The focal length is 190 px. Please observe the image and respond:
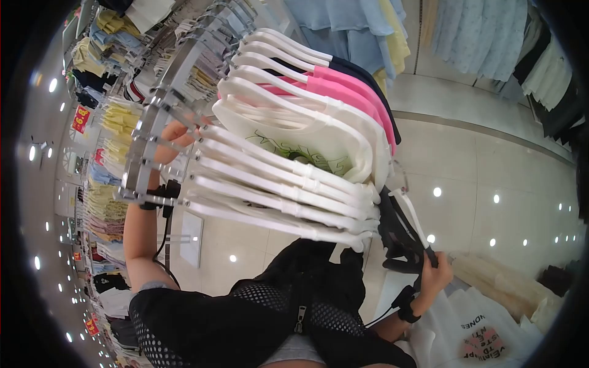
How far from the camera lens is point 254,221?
0.781ft

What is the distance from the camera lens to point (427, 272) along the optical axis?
0.303 m

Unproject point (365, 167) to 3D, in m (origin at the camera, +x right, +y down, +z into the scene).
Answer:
(0.119, -0.021, 0.357)

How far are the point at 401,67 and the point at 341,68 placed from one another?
0.180 meters

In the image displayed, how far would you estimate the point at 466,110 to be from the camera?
1.238 meters

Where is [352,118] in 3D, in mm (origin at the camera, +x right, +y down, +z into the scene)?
(72, -91, 271)

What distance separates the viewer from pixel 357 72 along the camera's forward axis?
28.9cm

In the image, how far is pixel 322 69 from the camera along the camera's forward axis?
0.274m

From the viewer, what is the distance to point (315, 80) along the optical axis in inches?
10.66

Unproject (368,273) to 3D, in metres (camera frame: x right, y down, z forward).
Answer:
(0.474, 0.711, 1.211)

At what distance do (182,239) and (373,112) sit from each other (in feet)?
8.226

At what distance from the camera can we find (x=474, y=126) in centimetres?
130.6

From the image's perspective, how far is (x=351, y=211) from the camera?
27.2cm

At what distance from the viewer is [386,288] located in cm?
107.5

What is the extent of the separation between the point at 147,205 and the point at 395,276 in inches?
53.16
